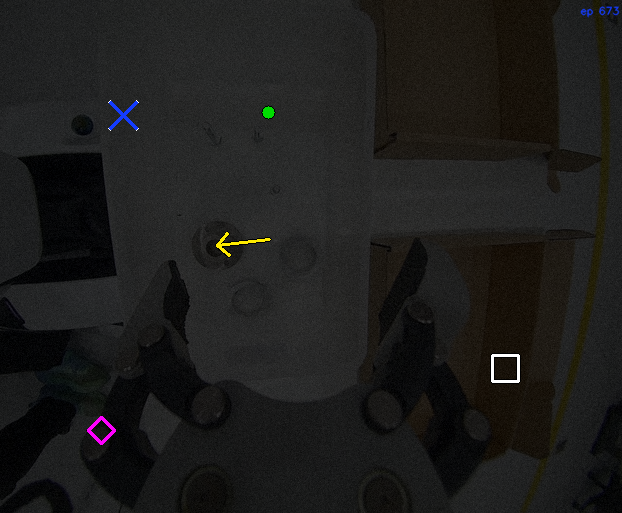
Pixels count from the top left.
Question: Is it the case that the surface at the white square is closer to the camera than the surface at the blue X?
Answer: Nope

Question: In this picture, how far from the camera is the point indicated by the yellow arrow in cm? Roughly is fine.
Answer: About 26 cm

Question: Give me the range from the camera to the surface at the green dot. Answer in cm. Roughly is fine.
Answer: About 26 cm

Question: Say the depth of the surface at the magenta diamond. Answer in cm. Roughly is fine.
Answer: About 6 cm

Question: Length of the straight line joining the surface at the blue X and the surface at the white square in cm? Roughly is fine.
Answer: About 53 cm

